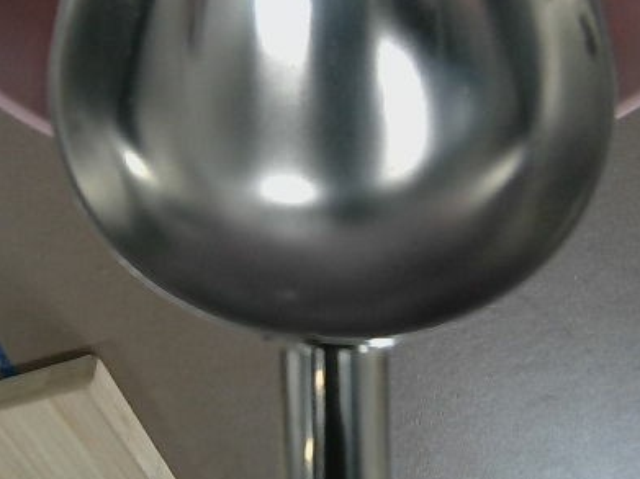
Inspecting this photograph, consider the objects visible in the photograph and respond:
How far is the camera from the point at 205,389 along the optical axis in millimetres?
330

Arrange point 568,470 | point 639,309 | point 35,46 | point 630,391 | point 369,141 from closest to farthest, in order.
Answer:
point 369,141
point 35,46
point 639,309
point 630,391
point 568,470

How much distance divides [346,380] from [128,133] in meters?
0.05

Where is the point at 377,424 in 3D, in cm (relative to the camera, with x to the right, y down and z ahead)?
(0.8, 2.5, 10.4)

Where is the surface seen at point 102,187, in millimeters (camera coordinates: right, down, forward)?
(-36, -9, 123)

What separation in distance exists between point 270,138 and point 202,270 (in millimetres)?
24

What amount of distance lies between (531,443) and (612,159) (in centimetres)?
15.2

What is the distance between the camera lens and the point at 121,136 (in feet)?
0.40

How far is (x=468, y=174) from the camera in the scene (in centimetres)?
12.4

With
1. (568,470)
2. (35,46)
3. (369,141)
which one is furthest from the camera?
(568,470)

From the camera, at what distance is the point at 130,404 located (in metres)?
0.33

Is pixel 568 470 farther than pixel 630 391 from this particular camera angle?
Yes

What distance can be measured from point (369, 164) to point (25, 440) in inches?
9.97

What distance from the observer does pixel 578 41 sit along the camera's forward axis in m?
0.13

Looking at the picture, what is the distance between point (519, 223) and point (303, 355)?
4.6cm

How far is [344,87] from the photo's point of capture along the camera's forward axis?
0.12m

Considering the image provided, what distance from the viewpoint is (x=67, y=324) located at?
303 mm

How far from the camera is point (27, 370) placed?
1.037 ft

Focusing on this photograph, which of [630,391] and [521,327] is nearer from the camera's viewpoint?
[521,327]

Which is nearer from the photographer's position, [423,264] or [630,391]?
[423,264]

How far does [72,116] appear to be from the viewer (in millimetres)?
123

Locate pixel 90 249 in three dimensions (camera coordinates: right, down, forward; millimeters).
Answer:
(-87, 4, 283)

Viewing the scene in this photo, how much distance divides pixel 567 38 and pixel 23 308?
0.24m
